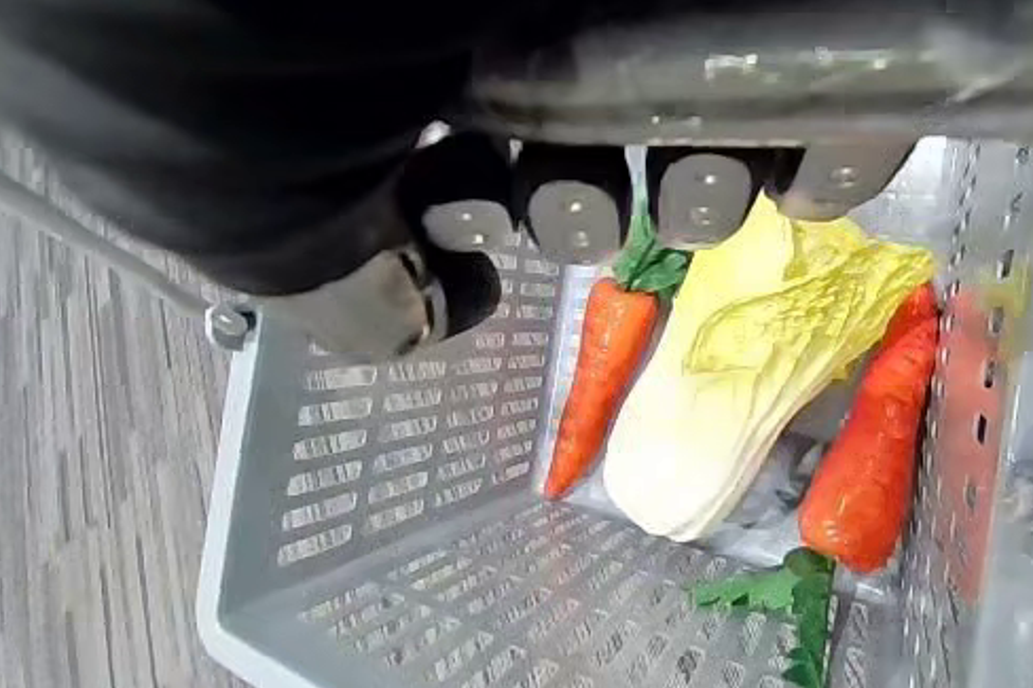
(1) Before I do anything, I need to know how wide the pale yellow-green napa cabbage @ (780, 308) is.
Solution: 7.8 cm
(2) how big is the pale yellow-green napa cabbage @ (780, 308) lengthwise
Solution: 18.5 cm
